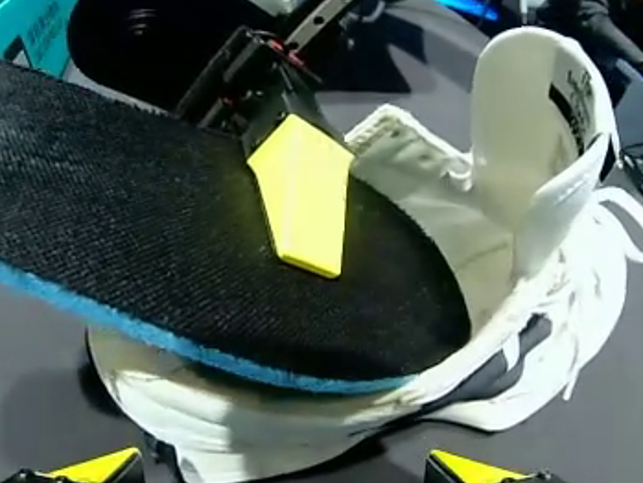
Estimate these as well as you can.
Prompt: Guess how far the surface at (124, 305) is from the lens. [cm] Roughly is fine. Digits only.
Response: 6

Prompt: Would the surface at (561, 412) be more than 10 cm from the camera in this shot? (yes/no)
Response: Yes.

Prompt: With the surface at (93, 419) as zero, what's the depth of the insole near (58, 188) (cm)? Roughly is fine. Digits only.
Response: -10

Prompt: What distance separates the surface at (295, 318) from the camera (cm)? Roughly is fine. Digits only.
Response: 9

